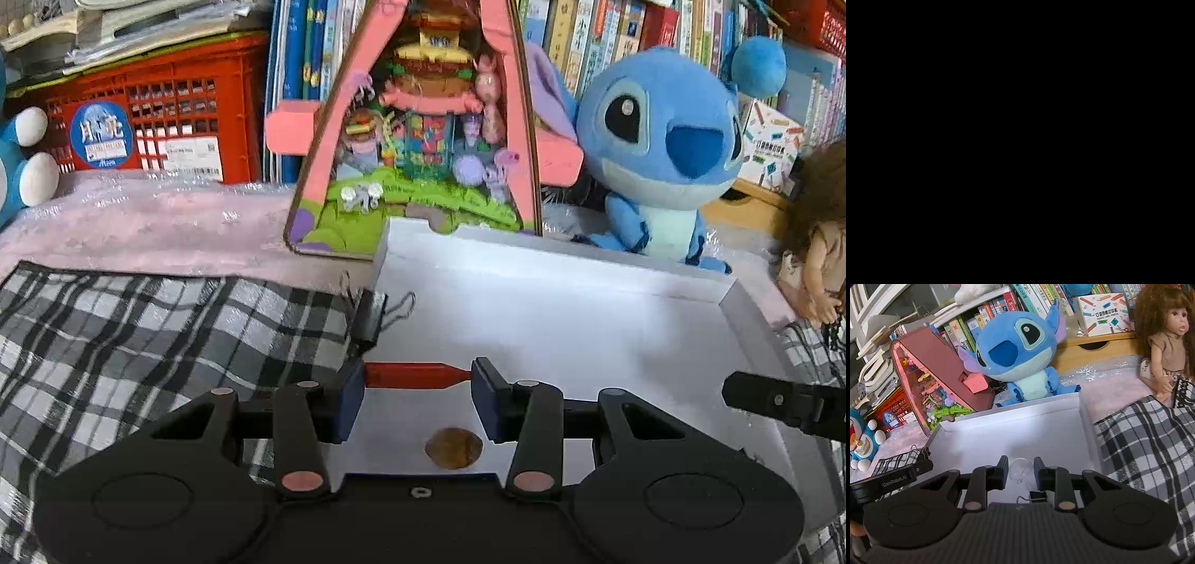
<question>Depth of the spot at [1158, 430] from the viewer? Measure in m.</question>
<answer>The depth is 0.167 m.</answer>
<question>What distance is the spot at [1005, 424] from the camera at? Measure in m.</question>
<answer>That's 0.289 m.</answer>
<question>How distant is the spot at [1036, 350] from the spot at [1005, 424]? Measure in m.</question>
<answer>approx 0.138 m</answer>
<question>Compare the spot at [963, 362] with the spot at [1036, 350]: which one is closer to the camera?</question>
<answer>Pretty sure it's the spot at [1036, 350].</answer>
